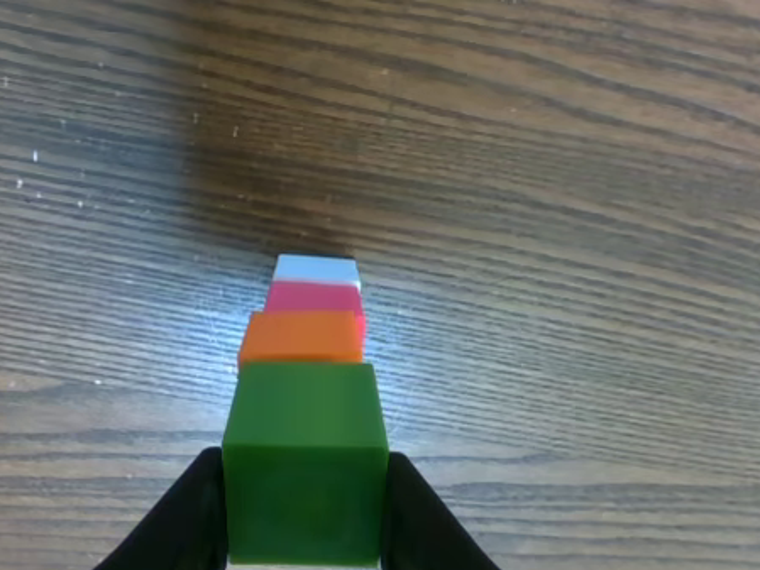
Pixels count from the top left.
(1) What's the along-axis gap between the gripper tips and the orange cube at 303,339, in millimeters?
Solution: 27
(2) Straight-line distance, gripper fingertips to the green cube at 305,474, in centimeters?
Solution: 1.5
